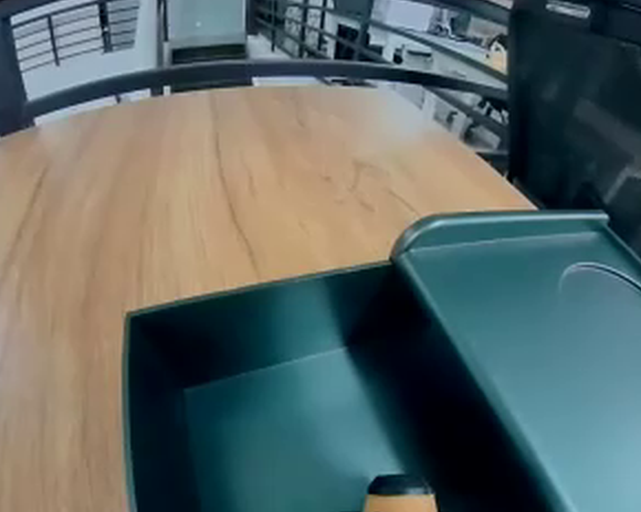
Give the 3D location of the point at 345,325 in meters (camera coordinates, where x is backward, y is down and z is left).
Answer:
(-0.151, 0.031, -0.011)

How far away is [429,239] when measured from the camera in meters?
0.13

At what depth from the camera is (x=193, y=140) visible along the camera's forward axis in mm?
359

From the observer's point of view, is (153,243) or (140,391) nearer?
(140,391)

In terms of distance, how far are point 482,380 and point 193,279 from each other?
0.569 feet

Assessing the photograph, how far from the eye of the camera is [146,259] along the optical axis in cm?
21.9

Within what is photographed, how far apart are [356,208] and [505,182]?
199 mm

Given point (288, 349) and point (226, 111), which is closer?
point (288, 349)

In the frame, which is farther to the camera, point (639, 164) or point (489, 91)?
point (489, 91)

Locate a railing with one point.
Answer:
[12,54]

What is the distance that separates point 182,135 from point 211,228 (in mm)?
181

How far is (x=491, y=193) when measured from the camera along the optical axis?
1.071 ft

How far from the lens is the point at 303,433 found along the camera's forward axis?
0.427ft

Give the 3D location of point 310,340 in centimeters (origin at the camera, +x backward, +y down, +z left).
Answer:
(-15.1, 3.8, 0.5)

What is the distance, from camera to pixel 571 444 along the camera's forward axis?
0.07 meters

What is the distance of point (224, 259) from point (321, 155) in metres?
0.17

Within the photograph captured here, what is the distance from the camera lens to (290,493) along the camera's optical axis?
111mm

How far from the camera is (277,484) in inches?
4.48
